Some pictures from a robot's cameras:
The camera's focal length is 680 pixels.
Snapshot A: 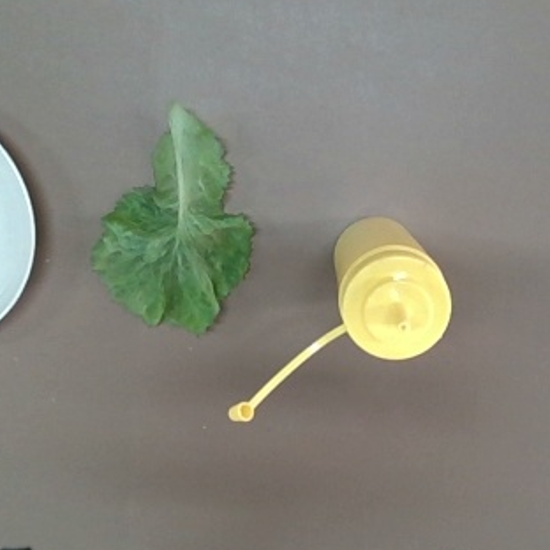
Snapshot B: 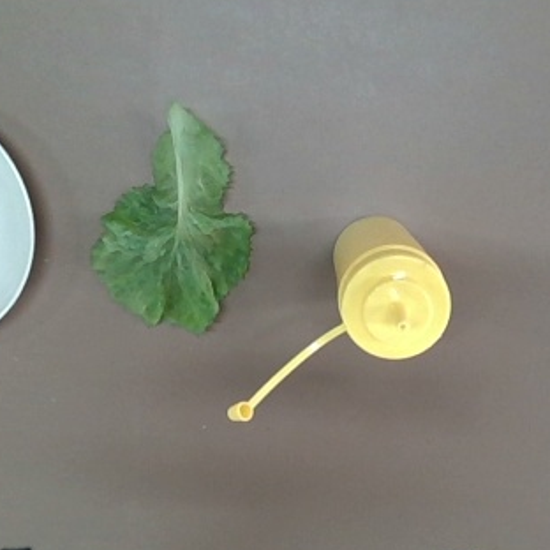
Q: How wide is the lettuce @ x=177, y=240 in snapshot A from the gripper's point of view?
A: 11.1 centimetres
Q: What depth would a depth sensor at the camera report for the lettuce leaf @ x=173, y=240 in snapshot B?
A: 52.3 centimetres
